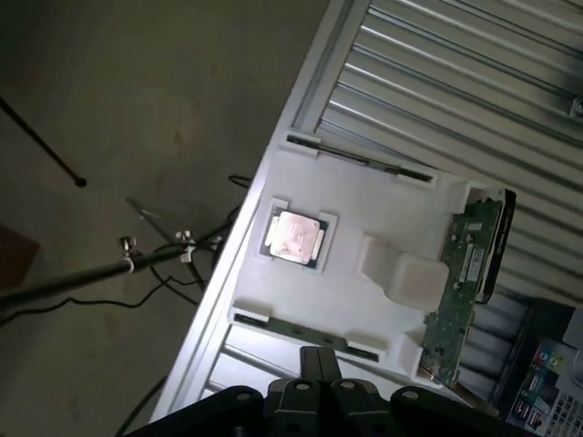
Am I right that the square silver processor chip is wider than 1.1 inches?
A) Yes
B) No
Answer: A)
